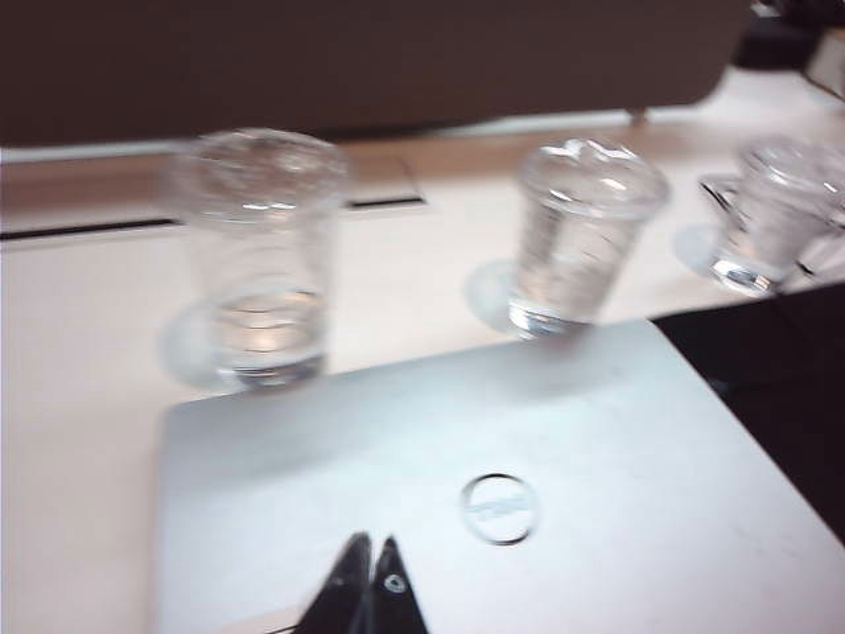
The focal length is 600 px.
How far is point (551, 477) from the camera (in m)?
0.325
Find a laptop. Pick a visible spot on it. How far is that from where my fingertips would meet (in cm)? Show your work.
Where the fingertips would meet: at (375, 559), depth ≈ 9.5 cm
Laptop: at (561, 482), depth ≈ 32.2 cm
Forward = object depth - fingertip depth = 32.2 - 9.5 = 22.7 cm
Right of the fingertips ≈ 7.8 cm
Down from the fingertips ≈ 5.0 cm
Straight-line distance = √(forward² + right² + down²) = √(22.7² + 7.8² + 5.0²) = 24.5 cm
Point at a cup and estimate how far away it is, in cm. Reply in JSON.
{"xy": [256, 194], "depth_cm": 28.9}
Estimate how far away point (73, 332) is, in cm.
40.7
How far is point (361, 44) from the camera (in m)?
0.585
